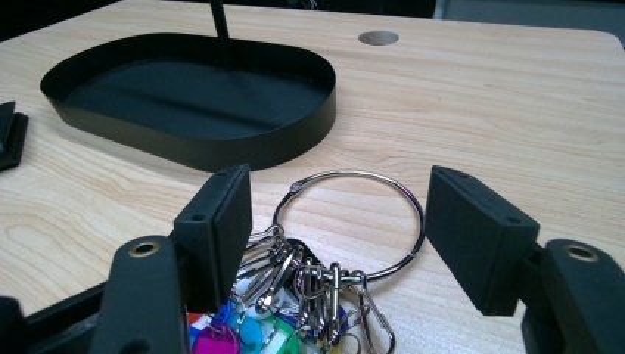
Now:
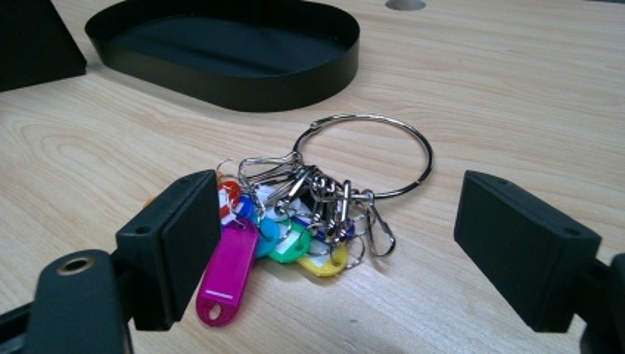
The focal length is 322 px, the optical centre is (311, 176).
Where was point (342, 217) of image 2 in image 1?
[333, 313]
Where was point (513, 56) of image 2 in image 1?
[492, 92]
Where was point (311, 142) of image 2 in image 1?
[292, 206]
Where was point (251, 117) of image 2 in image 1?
hidden
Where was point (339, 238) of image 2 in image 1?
[332, 341]
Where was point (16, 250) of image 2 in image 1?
out of view
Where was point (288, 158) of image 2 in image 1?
[268, 232]
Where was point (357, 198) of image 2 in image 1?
[347, 281]
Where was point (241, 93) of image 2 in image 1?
[213, 155]
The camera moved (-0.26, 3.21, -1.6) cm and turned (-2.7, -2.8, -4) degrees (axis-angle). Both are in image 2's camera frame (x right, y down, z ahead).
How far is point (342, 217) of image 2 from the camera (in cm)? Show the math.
In image 1: (333, 313)
Lens distortion: small
With the camera's turn undone = (333, 313) rotated by (2.7, 2.8, 4) degrees = (339, 298)
Parallax in y = 298 - 217 = 81 px
Pixels from centre = 298 - 176 = 122 px
Depth = (focal length * move down - pixels from centre * move ahead) / parallax = (322 * 3.21 - 122 * (-1.6)) / 81 = (1033.62 - (-195.2)) / 81 = 1228.82 / 81 = 15.2 cm
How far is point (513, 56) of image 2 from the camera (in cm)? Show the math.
In image 1: (492, 92)
Lens distortion: small
With the camera's turn undone = (492, 92) rotated by (2.7, 2.8, 4) degrees = (522, 87)
Parallax in y = 87 - 56 = 31 px
Pixels from centre = 87 - 176 = -89 px
Depth = (focal length * move down - pixels from centre * move ahead) / parallax = (322 * 3.21 - (-89) * (-1.6)) / 31 = (1033.62 - 142.4) / 31 = 891.22 / 31 = 28.7 cm
